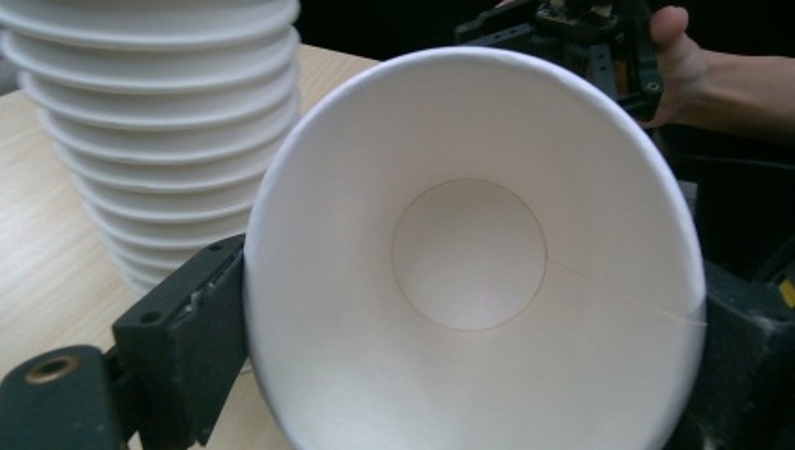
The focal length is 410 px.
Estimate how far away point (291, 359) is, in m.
0.086
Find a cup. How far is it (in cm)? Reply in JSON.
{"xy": [469, 254], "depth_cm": 11.1}
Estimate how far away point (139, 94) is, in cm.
11.7
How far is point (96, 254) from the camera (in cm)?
26.7
